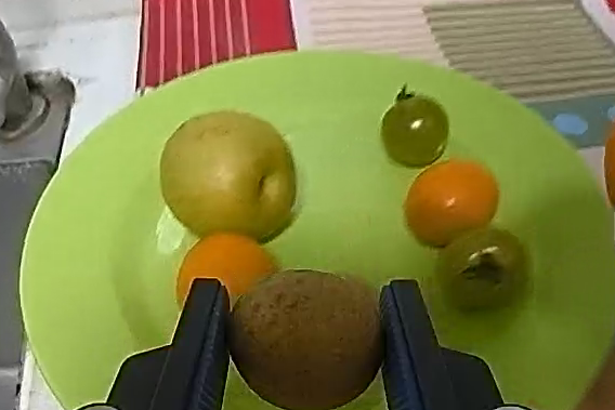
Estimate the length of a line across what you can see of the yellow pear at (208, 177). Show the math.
Physical size ≈ 4.9 cm
Opposite edges: (159, 177), (297, 177)
Apparent size = 297 - 159 = 138 px
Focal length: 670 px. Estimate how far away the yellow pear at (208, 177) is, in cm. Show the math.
Distance = focal length × physical size / apparent size = 670 × 4.9 / 138 = 23.8 cm
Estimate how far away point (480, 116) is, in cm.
28.6
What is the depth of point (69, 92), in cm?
35.7
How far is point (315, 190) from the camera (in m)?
0.272
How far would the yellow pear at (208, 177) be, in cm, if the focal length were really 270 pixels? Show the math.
Distance = focal length × physical size / apparent size = 270 × 4.9 / 138 = 9.6 cm
